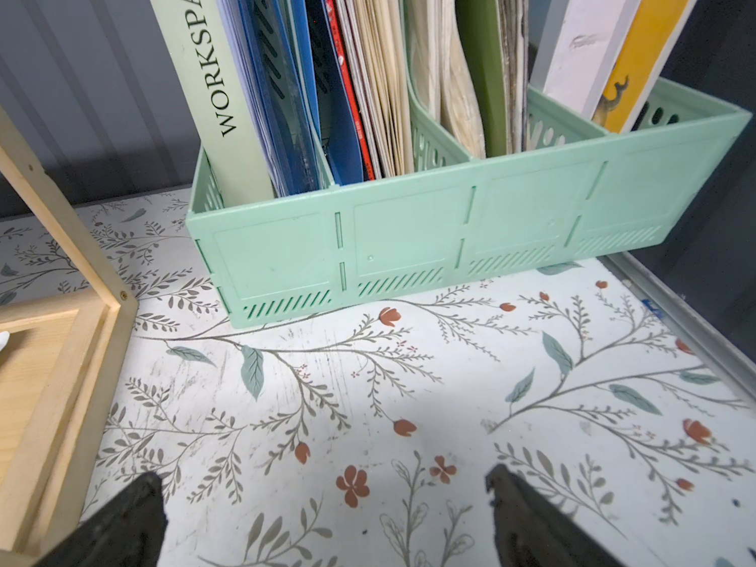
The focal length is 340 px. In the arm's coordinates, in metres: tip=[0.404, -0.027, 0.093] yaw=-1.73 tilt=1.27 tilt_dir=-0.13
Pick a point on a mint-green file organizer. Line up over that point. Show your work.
Mint-green file organizer: pixel (472, 219)
Spot straight below the gripper: (350, 562)
Gap right in the picture ≈ 0.089 m
Gap up in the picture ≈ 0.162 m
Picture right, in the arm's axes = (cos(yaw), sin(yaw)) = (cos(-1.73), sin(-1.73)) = (-0.159, -0.987)
Picture up, in the arm's axes = (-sin(yaw), cos(yaw)) = (0.987, -0.159)
Move = gap right × picture right + gap up × picture up = 0.089 × (-0.159, -0.987) + 0.162 × (0.987, -0.159) = (0.146, -0.114) m
New position = tip + move = (0.404, -0.027) + (0.146, -0.114) = (0.550, -0.141) m
Distance to move = √(0.146² + (-0.114)²) = 0.185 m
Lined up before the move (within 0.02 m)? 0.185 ≥ 0.02, so no
